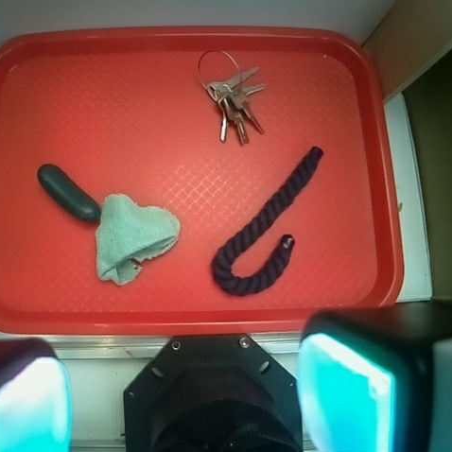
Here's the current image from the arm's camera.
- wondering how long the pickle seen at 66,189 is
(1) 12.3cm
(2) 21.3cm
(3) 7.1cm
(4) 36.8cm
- (3) 7.1cm
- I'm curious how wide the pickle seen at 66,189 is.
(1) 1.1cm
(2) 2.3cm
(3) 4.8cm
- (2) 2.3cm
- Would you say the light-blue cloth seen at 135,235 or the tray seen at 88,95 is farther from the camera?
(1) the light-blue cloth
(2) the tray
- (2) the tray
